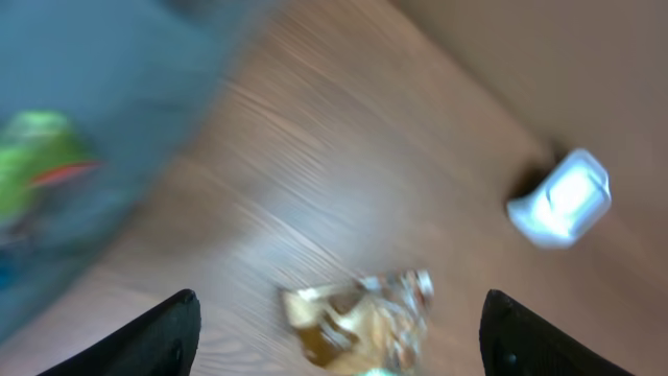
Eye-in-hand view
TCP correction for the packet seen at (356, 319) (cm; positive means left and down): -3, 31
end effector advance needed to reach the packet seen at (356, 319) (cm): 28
